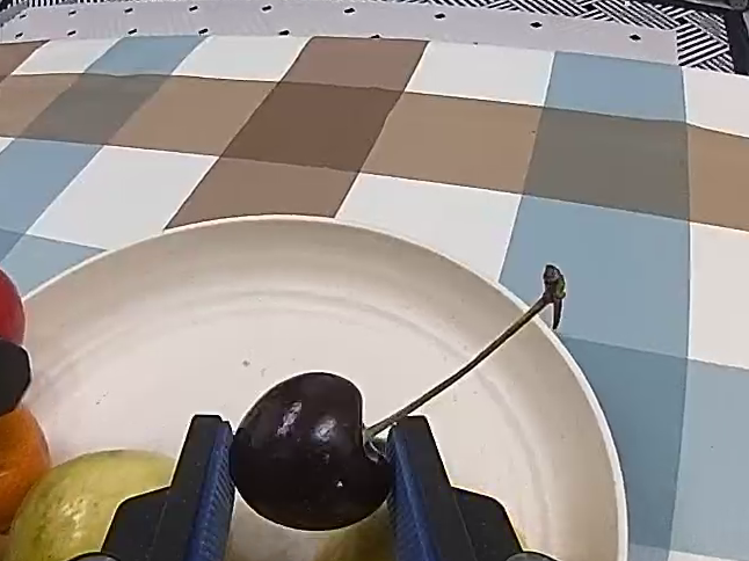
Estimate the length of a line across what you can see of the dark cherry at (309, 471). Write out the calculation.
Physical span ≈ 2.9 cm
Opposite edges: (276, 384), (332, 530)
Span in pixels = √((332 − 276)² + (530 − 384)²) = 156 px
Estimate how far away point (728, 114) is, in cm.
29.9
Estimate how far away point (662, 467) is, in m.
0.18
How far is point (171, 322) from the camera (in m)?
0.25
